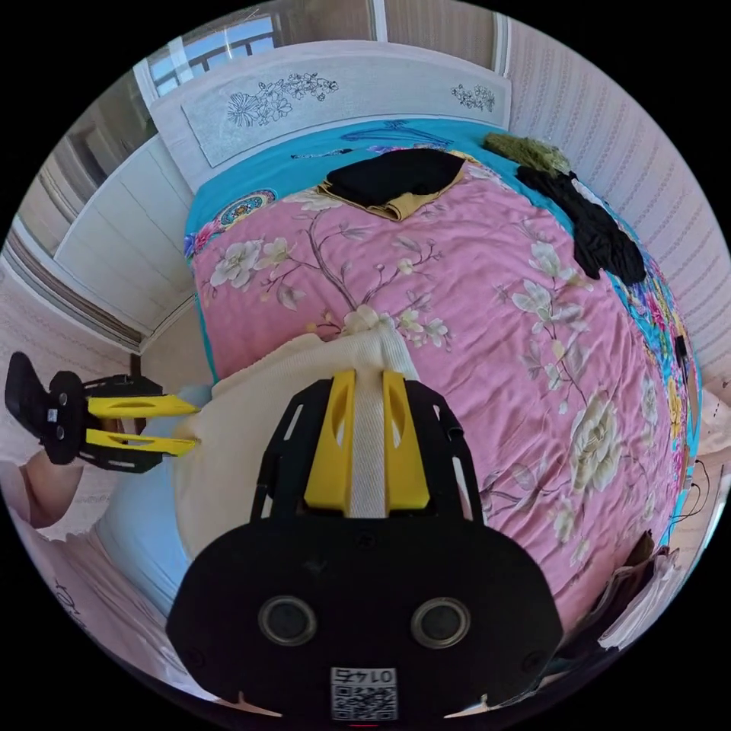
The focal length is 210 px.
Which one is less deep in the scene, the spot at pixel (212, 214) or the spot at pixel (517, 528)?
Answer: the spot at pixel (517, 528)
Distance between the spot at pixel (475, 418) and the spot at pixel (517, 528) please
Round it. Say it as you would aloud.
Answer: six inches
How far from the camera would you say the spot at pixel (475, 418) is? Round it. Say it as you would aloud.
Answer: eight inches
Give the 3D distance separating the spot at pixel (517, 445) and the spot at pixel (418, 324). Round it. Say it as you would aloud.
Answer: seven inches
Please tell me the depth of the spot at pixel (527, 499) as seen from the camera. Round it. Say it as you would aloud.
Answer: seven inches
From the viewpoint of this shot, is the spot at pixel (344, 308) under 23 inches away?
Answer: yep
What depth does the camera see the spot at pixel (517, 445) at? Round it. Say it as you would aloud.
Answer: eight inches
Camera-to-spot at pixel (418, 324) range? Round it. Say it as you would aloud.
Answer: nine inches
